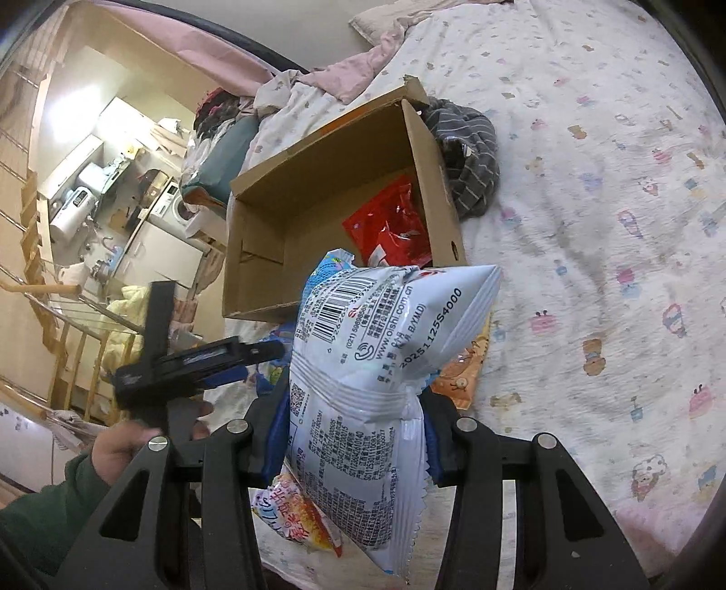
Prompt: The box near <272, 236> or pixel <329, 276>: which one is nearer the camera? Answer in JSON.
Response: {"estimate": "pixel <329, 276>"}

Prompt: The white snack bag near <372, 376> or the grey striped cloth near <472, 154>: which one is nearer the camera? Answer in JSON.
Response: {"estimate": "white snack bag"}

Prompt: Pixel <208, 156> or pixel <506, 390>: which one is nearer the camera? Answer in JSON.
Response: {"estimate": "pixel <506, 390>"}

